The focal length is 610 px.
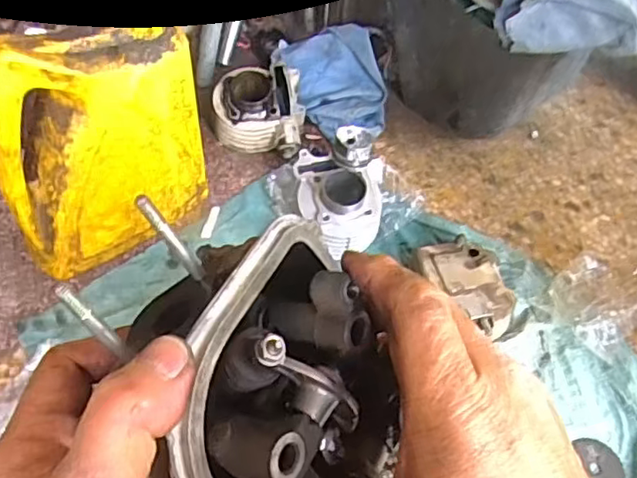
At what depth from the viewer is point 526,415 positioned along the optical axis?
191 millimetres

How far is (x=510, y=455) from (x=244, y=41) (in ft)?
3.14

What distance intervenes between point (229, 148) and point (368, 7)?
1.159 ft

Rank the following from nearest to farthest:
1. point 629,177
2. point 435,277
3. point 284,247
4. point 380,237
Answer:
point 284,247
point 435,277
point 380,237
point 629,177

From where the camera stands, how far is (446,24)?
2.690 ft

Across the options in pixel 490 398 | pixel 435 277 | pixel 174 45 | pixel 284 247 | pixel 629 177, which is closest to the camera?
pixel 490 398

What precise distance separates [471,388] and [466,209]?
0.69m

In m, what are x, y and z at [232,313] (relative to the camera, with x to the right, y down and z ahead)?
(-0.031, 0.027, 0.219)

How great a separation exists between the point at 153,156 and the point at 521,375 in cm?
56.1

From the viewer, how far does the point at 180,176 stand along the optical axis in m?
0.73

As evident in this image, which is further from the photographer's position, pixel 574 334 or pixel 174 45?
pixel 574 334

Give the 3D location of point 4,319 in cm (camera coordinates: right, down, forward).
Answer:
(-36.0, 9.2, 69.5)

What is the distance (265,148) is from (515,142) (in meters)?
0.39

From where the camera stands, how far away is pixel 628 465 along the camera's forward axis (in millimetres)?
652

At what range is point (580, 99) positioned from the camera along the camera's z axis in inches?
40.21

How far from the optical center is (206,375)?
20.9 cm

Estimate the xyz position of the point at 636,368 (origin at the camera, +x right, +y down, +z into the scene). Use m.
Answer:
(0.381, 0.155, 0.726)

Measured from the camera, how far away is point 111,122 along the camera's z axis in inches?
23.93

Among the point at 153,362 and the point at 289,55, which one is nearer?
the point at 153,362

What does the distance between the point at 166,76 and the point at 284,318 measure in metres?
0.45

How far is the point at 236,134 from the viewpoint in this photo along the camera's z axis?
85.0 cm

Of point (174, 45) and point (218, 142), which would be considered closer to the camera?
point (174, 45)

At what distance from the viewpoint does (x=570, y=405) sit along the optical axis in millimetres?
691
